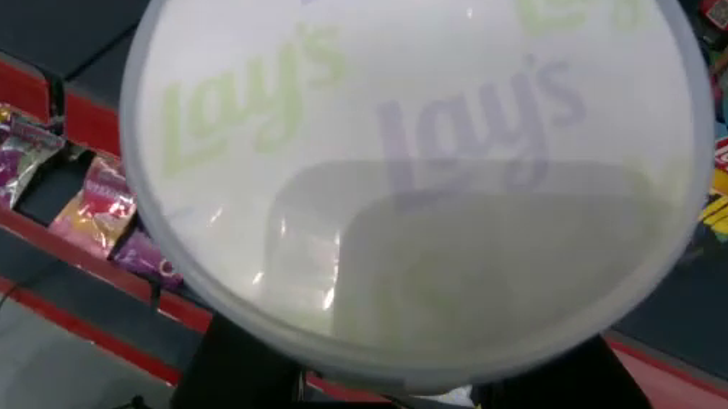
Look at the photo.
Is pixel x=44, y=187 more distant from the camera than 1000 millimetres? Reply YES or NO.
NO.
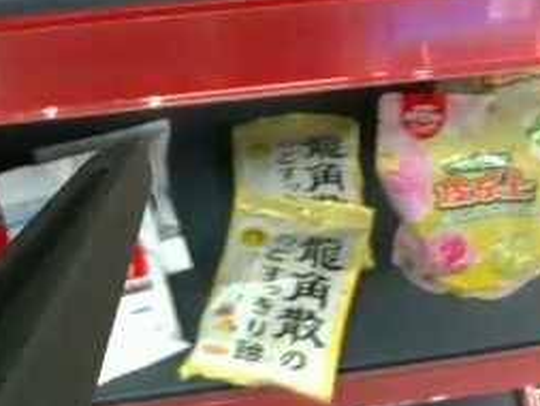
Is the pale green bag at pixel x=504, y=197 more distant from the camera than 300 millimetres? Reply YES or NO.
YES.
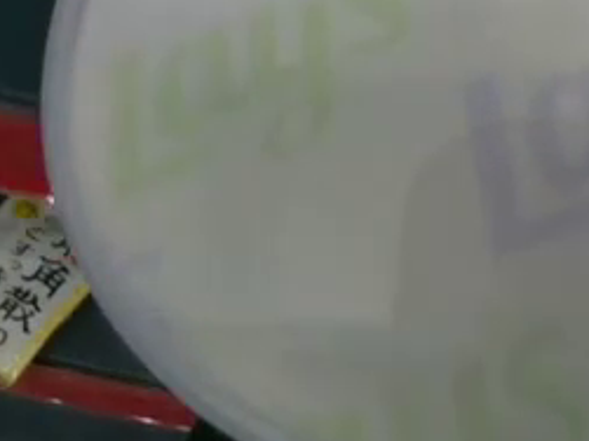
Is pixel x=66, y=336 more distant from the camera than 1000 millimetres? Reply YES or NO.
NO.
